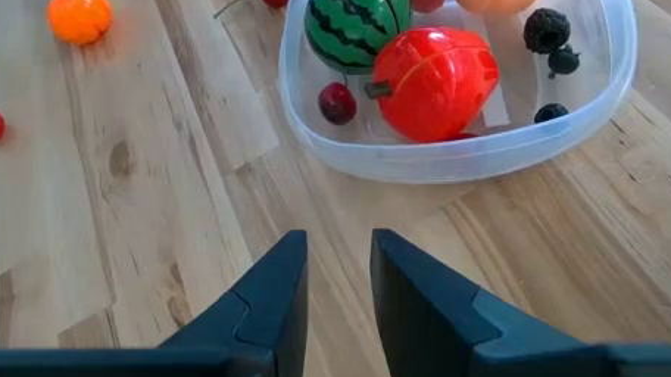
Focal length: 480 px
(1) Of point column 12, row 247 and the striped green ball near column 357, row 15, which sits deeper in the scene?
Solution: Point column 12, row 247.
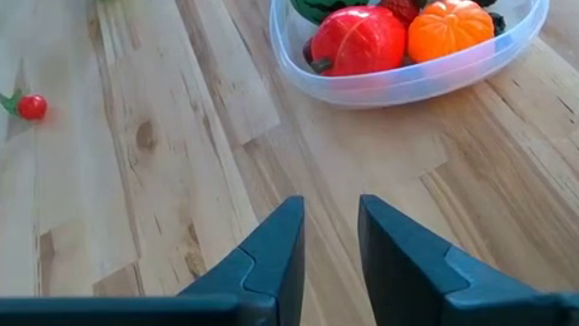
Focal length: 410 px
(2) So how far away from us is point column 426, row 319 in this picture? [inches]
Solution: 2.6 inches.
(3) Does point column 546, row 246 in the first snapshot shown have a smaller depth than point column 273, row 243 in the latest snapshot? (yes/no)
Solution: No.
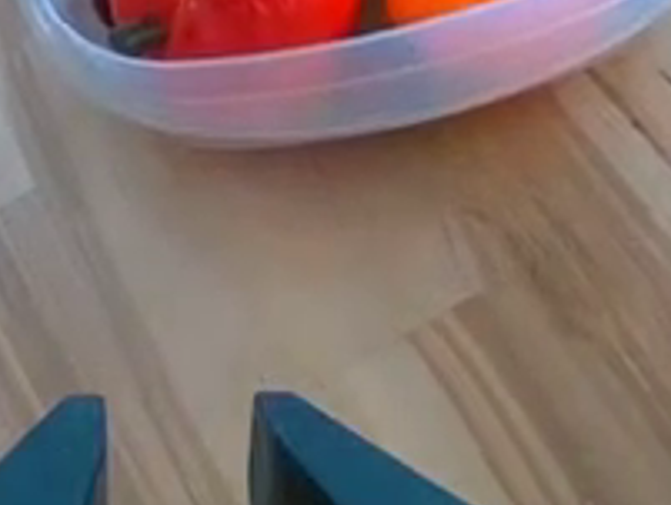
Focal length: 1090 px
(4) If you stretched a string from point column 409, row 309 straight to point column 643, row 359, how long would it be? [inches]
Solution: 2.0 inches.
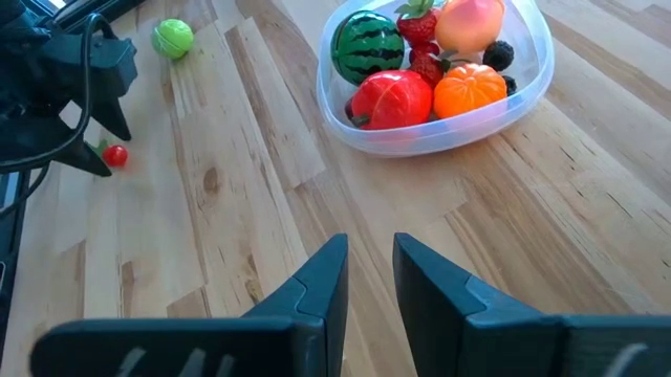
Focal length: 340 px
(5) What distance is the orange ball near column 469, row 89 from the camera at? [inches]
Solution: 10.0 inches.
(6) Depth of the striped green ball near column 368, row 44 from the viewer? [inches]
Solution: 11.2 inches.
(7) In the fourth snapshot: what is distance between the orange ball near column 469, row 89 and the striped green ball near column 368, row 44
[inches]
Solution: 3.6 inches.
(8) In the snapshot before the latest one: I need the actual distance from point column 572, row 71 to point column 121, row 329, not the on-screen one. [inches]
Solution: 5.1 inches.
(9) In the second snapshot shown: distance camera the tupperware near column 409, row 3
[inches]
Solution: 10.8 inches.
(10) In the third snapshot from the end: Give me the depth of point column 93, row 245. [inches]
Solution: 12.5 inches.
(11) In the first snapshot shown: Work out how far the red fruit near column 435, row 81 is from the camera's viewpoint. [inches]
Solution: 9.8 inches.
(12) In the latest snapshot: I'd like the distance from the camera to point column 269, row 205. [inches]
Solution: 12.0 inches.
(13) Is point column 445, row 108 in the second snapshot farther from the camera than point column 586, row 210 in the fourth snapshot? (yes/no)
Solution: Yes.
